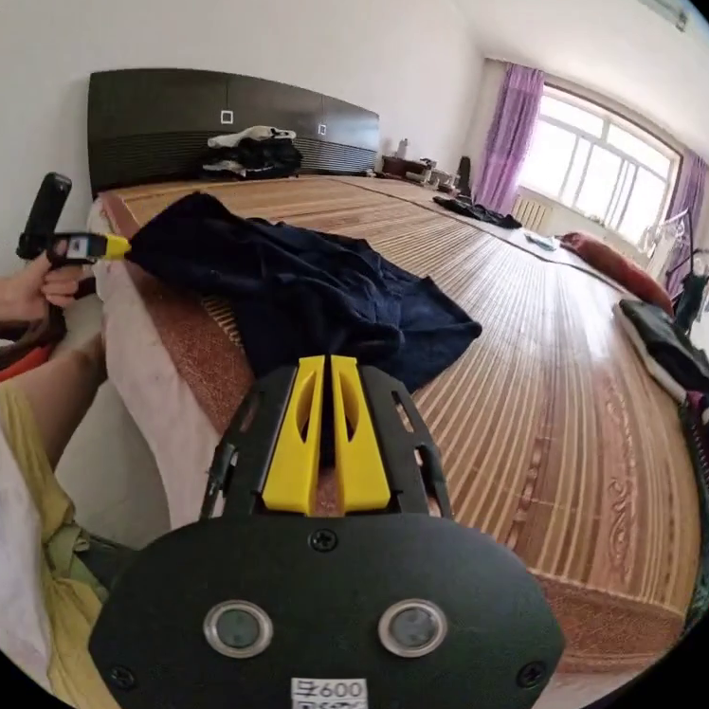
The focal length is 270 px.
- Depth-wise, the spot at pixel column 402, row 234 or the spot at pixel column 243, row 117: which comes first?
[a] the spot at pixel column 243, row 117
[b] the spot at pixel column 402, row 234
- b
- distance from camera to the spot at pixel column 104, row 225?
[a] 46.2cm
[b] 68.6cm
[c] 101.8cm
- a
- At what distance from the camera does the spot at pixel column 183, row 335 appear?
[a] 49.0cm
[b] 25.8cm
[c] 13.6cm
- b
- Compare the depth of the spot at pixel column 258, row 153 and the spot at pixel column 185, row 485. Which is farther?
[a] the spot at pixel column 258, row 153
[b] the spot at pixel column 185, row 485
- a
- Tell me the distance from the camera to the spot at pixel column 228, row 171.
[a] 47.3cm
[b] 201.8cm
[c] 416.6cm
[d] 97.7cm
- d
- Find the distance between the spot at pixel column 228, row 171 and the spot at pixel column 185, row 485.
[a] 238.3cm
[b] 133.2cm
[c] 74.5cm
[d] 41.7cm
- b
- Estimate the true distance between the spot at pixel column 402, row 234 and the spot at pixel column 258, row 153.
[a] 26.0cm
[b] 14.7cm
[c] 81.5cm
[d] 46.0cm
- c
